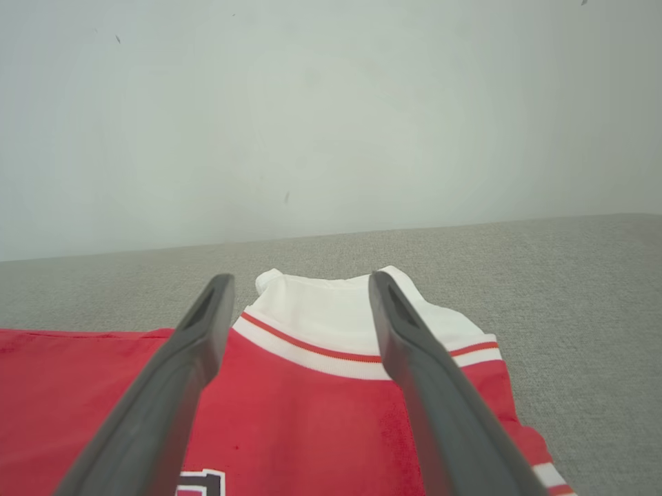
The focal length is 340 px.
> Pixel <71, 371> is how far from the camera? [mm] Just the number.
217
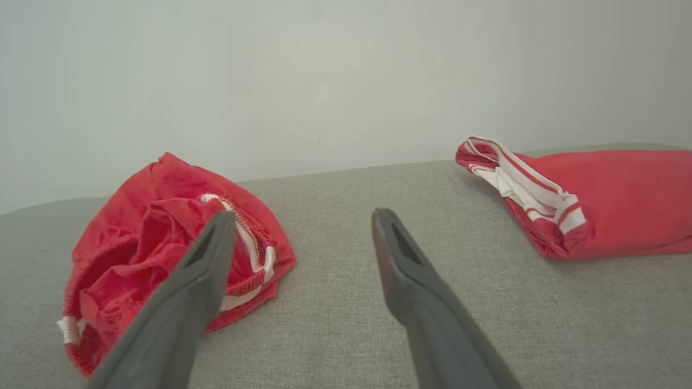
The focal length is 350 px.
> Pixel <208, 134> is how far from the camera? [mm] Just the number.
613
